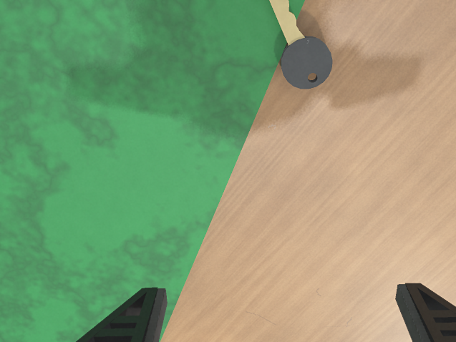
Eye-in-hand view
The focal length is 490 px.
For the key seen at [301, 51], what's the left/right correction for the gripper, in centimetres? Around 1.2 centimetres right.
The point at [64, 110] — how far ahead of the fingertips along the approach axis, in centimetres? Around 9.6 centimetres to go.
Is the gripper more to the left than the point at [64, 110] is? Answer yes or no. No.
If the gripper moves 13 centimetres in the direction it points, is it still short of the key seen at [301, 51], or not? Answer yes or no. No.
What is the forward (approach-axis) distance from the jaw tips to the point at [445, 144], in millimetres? 102 millimetres or so.
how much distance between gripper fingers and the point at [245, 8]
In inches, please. Around 4.5 inches to the point at [245, 8].
